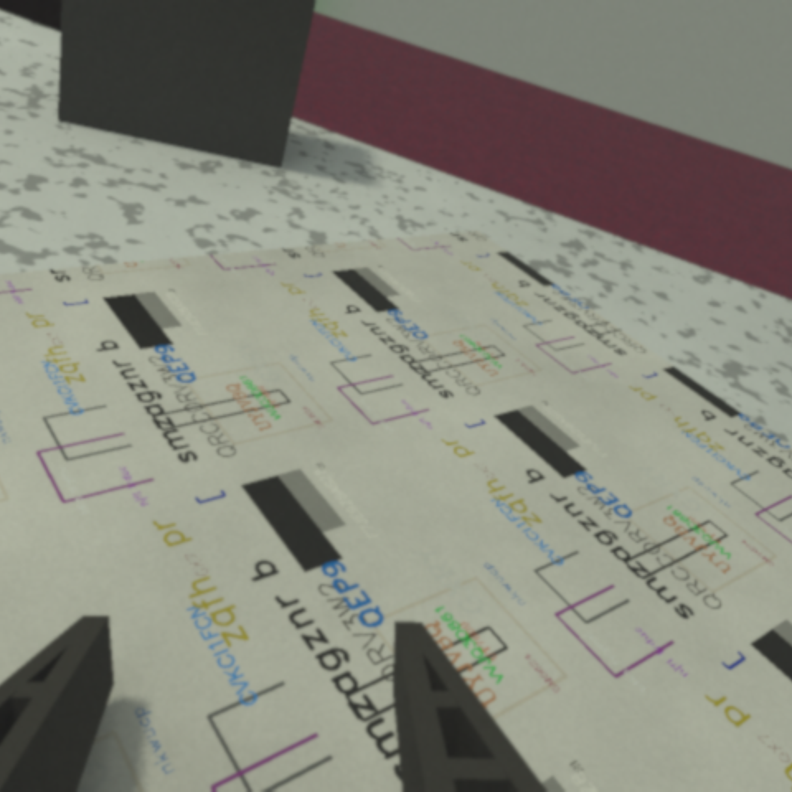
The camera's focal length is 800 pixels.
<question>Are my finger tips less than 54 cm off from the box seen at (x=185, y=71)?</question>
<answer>Yes</answer>
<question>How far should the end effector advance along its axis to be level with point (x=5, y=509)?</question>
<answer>3.1 cm</answer>
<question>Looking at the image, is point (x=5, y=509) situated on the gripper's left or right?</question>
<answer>Left</answer>
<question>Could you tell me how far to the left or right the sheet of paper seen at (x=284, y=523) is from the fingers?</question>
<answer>Right by 0.2 cm</answer>
